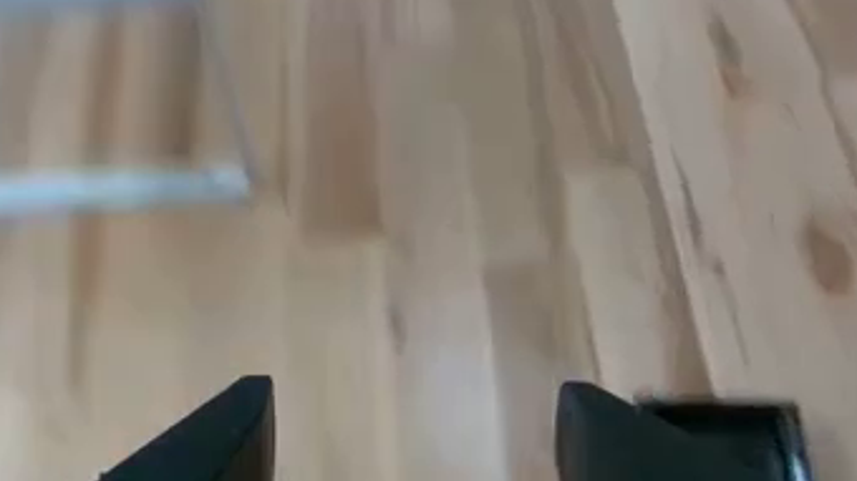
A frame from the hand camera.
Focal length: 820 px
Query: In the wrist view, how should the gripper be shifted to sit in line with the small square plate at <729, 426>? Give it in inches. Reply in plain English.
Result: Translate 5 in right and 4 in down.
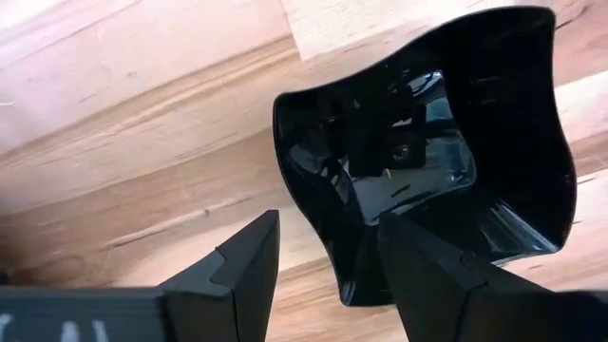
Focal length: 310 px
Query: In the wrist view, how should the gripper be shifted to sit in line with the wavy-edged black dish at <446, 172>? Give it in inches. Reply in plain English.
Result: Translate 2 in right and 1 in up.
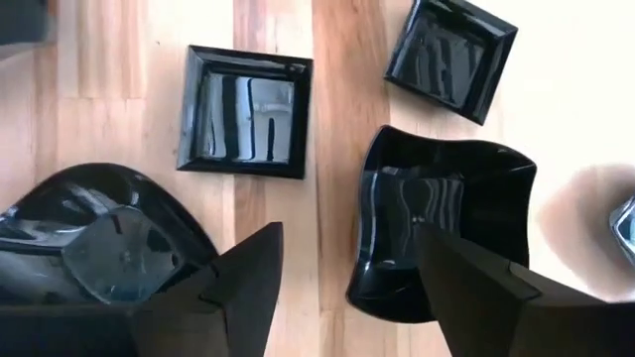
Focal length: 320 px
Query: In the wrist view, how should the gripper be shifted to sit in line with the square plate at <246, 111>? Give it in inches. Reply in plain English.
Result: Translate 2 in left and 1 in up.
